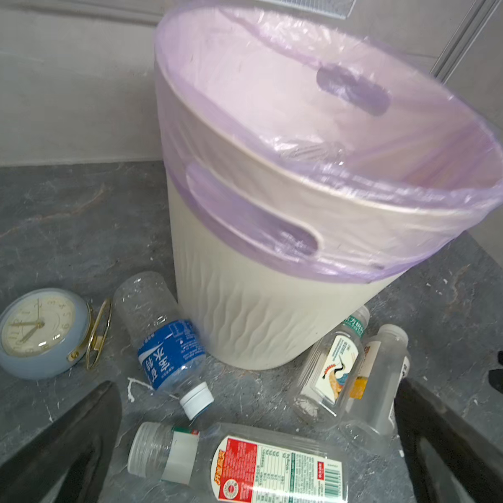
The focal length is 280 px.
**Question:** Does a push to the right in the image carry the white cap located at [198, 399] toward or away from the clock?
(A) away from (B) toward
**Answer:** (A) away from

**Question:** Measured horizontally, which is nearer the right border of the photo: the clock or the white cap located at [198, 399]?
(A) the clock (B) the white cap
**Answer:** (B) the white cap

